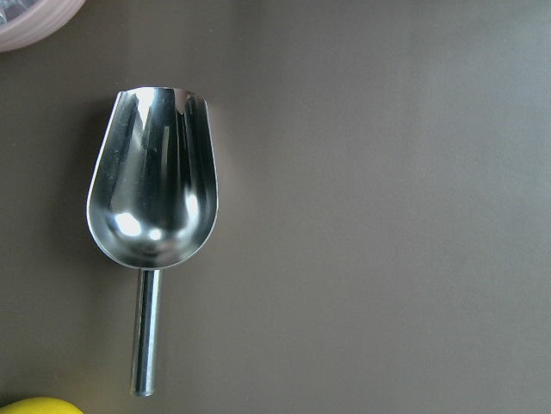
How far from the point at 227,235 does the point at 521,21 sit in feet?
1.034

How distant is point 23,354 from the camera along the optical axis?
0.346 m

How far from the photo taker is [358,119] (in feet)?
1.127

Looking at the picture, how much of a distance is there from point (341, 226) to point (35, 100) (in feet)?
0.911

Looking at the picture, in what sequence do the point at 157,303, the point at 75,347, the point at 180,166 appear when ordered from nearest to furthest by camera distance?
the point at 157,303 < the point at 180,166 < the point at 75,347

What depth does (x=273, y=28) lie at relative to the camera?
33.3 centimetres

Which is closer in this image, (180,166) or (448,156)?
(180,166)

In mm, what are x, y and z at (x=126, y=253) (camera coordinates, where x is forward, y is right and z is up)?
(302, -114, -36)

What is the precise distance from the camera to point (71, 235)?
339 millimetres

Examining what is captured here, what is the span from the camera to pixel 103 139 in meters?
0.306

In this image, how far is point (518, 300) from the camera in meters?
0.366

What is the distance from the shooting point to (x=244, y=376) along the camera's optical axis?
0.358m

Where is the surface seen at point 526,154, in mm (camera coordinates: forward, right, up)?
(354, 223, 45)

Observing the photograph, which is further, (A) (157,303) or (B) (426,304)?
(B) (426,304)

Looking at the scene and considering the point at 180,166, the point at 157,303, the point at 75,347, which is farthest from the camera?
the point at 75,347

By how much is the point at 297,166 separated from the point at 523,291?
23.8 centimetres

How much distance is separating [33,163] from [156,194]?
110mm

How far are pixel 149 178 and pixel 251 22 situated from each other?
0.506ft

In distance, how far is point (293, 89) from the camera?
1.111ft

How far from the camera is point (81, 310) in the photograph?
0.345 m

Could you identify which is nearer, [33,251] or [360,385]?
[33,251]

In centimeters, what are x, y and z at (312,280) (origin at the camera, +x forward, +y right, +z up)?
(35.4, 3.2, -6.7)

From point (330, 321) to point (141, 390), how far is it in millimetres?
164
